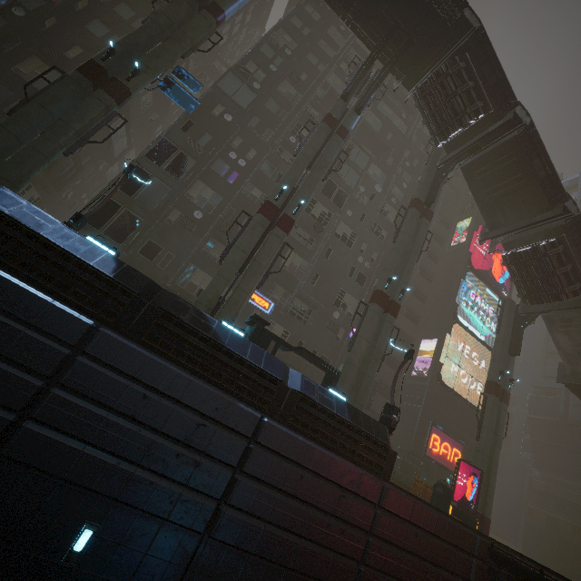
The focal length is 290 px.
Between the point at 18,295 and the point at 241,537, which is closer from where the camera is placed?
the point at 18,295

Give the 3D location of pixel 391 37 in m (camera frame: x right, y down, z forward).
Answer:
(7.13, -17.81, 20.47)

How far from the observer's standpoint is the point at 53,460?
748cm

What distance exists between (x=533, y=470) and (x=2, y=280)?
202ft

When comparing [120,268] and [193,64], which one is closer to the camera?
[120,268]

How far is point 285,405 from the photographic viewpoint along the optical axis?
1099 centimetres

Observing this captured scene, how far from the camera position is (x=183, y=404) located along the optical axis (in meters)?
9.07

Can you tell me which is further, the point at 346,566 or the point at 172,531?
the point at 346,566

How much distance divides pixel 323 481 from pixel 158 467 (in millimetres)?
5808

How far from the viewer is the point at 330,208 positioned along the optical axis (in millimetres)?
27781

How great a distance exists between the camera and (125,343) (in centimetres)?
867

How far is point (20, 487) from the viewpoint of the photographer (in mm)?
7277

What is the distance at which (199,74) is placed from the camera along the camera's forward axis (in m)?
35.0

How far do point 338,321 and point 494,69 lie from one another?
2070 centimetres

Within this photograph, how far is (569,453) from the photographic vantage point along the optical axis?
39.5 meters

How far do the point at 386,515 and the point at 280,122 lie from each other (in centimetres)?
2956

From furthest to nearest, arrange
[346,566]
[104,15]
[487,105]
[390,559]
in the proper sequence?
1. [104,15]
2. [487,105]
3. [390,559]
4. [346,566]

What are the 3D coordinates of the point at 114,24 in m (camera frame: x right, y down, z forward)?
(-13.42, -20.28, 22.19)

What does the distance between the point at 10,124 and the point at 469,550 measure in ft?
88.4

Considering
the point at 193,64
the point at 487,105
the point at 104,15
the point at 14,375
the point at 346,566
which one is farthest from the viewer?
the point at 193,64

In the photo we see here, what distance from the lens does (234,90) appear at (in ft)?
78.7

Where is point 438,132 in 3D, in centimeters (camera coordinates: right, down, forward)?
(1085, -1158, 2123)

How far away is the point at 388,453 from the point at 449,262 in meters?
29.3
